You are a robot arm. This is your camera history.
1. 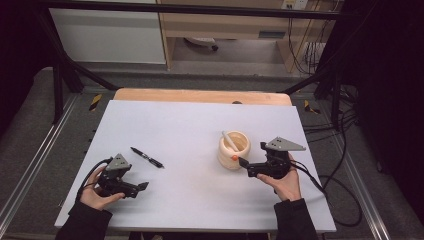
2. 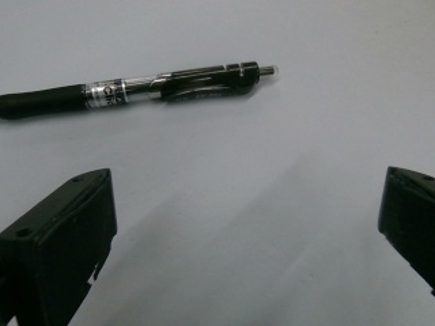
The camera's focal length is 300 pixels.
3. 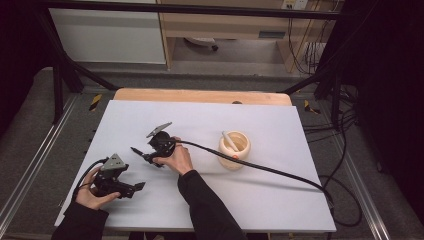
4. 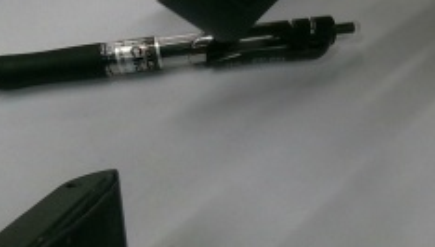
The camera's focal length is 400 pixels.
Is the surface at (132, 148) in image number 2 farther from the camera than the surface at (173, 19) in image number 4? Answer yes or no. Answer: no
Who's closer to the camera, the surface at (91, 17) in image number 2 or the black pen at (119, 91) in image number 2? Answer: black pen at (119, 91) in image number 2
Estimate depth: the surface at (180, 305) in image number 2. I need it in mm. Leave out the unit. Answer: 110
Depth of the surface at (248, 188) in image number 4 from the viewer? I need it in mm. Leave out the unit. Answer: 131
